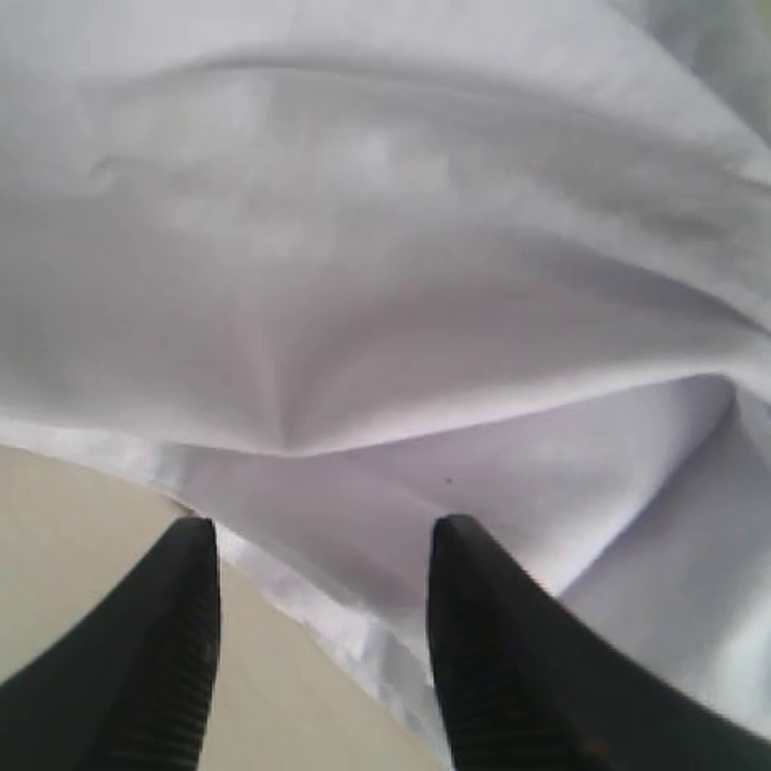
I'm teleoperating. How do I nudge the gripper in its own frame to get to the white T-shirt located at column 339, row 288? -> 0.005 m right, then 0.021 m up, then 0.087 m forward
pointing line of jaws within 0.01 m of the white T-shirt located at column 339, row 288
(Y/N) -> N
